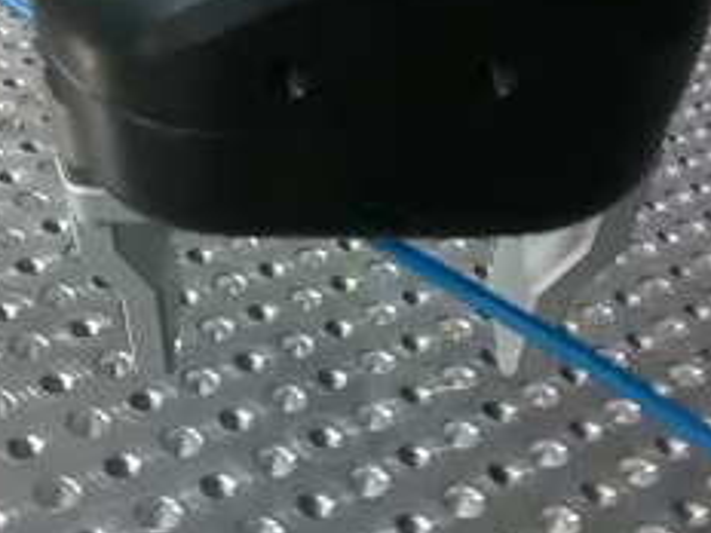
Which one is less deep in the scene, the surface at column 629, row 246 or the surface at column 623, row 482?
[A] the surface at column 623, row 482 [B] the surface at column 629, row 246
A
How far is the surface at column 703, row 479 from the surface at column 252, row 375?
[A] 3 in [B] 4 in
B
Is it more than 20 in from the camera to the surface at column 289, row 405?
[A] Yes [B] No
B
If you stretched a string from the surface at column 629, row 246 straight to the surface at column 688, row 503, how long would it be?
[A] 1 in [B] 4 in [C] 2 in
B
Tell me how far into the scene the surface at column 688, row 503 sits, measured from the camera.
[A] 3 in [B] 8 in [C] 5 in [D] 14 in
B
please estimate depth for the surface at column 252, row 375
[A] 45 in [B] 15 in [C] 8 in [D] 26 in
C
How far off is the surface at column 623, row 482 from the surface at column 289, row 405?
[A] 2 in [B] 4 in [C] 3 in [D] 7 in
C
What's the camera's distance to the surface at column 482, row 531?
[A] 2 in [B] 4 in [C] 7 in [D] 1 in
C
